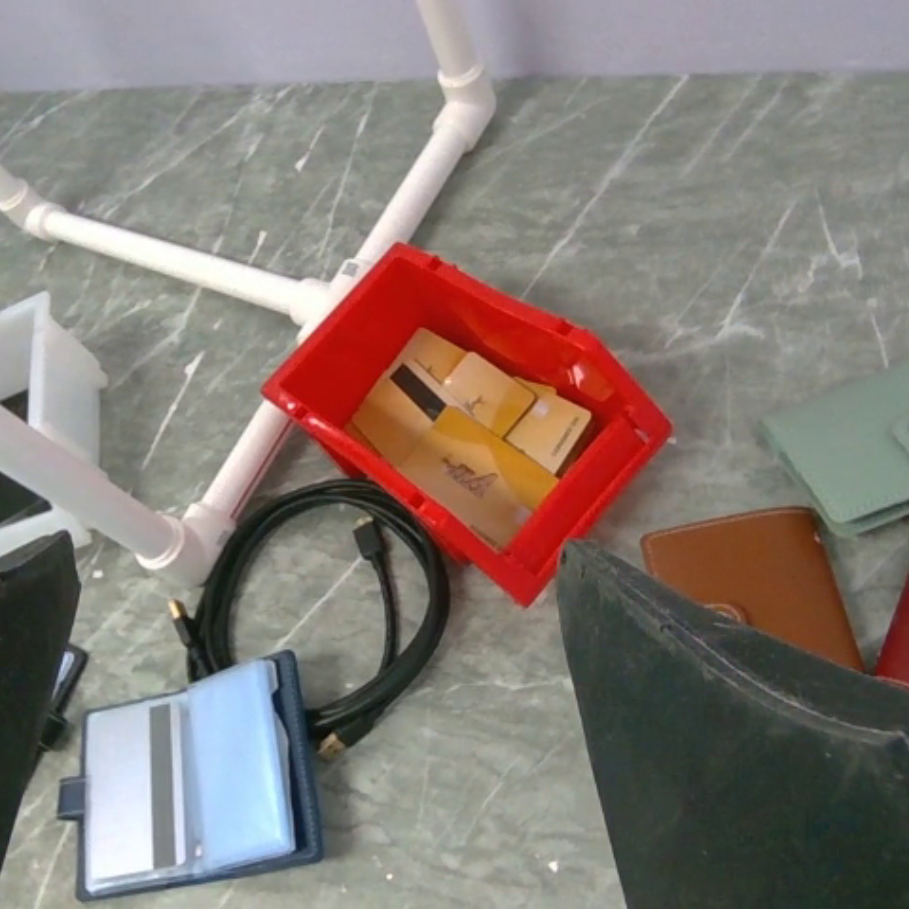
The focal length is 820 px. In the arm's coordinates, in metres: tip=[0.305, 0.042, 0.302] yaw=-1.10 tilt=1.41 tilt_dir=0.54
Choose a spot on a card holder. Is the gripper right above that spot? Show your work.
Card holder: pixel (894, 445)
Going straight down, the gripper lands at: (574, 780)
Gap right in the picture ≈ 0.166 m
Gap up in the picture ≈ 0.128 m
Picture right, in the arm's axes = (cos(yaw), sin(yaw)) = (cos(-1.10), sin(-1.10)) = (0.454, -0.891)
Picture up, in the arm's axes = (-sin(yaw), cos(yaw)) = (0.891, 0.454)
Move = gap right * picture right + gap up * picture up = 0.166 * (0.454, -0.891) + 0.128 * (0.891, 0.454) = (0.189, -0.090) m
New position = tip + move = (0.305, 0.042) + (0.189, -0.090) = (0.494, -0.048) m
Distance to move = sqrt(0.189^2 + (-0.090)^2) = 0.209 m
Lined up (within 0.02 m)? 0.209 >= 0.02, so no
